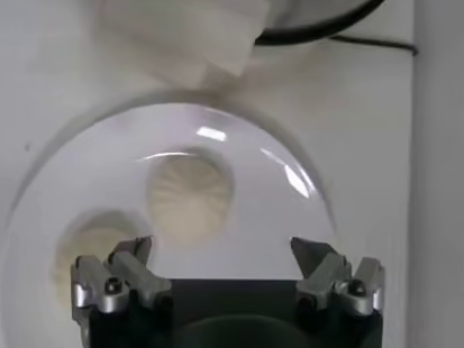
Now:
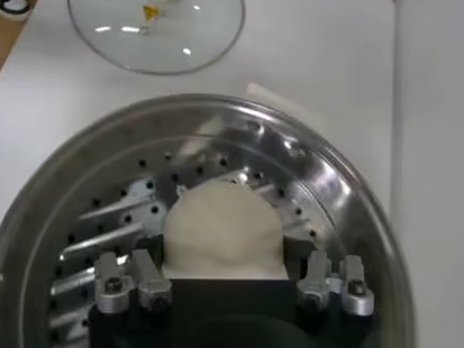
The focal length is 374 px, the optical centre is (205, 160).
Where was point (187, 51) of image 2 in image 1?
out of view
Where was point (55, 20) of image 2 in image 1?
out of view
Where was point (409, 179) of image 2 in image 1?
out of view
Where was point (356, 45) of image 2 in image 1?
out of view
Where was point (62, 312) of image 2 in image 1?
out of view
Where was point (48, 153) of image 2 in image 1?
out of view
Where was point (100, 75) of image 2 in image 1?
out of view
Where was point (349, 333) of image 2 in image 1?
on the gripper
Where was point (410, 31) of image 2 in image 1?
out of view
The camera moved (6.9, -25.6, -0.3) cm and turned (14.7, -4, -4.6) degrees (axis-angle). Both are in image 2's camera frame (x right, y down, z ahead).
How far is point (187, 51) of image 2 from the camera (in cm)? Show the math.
In image 1: out of view, so can't triangulate
Estimated depth ≈ 57.2 cm
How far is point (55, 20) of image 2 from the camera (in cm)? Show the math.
In image 1: out of view, so can't triangulate
Estimated depth ≈ 56.4 cm
